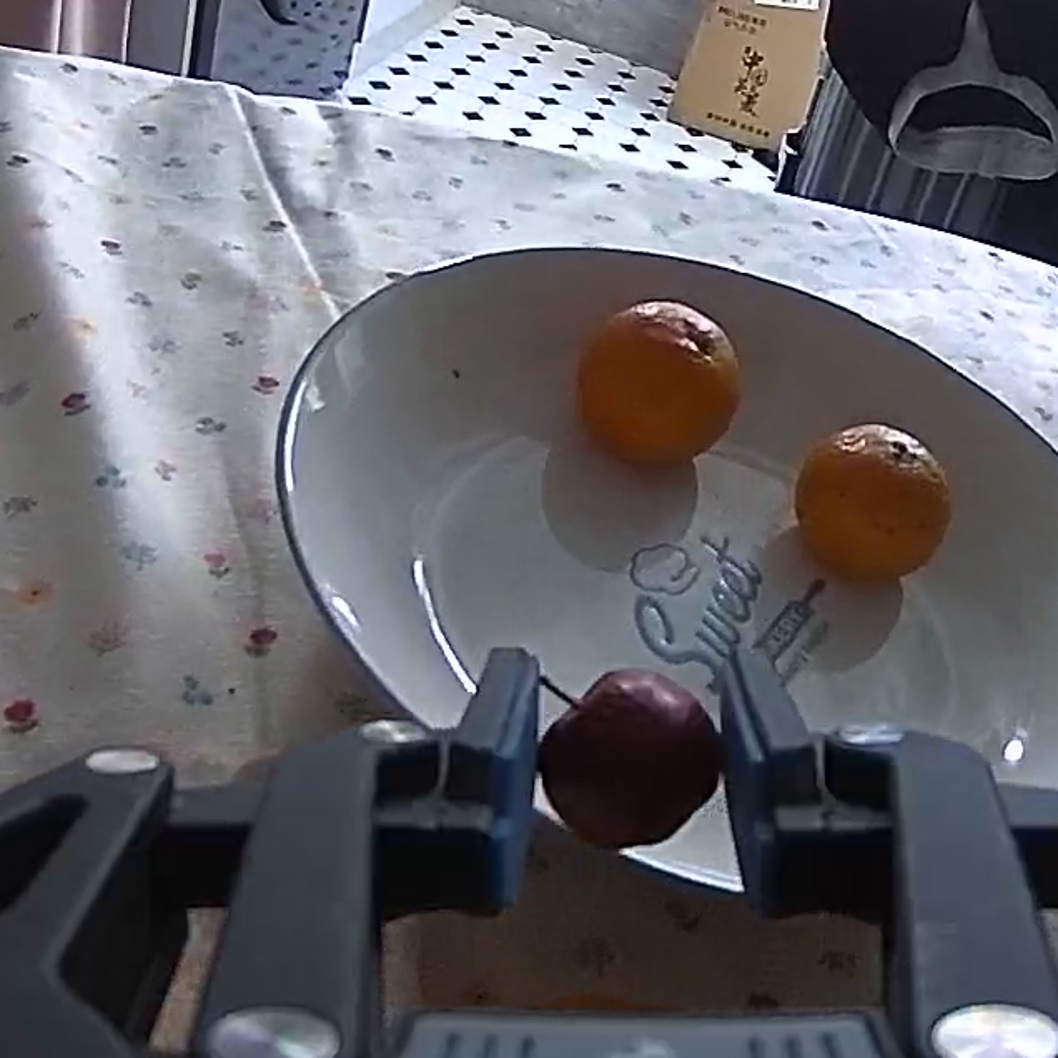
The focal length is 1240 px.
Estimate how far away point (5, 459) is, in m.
0.26
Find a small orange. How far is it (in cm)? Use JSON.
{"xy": [656, 375], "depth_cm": 30.9}
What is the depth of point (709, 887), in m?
0.18
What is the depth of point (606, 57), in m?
2.76
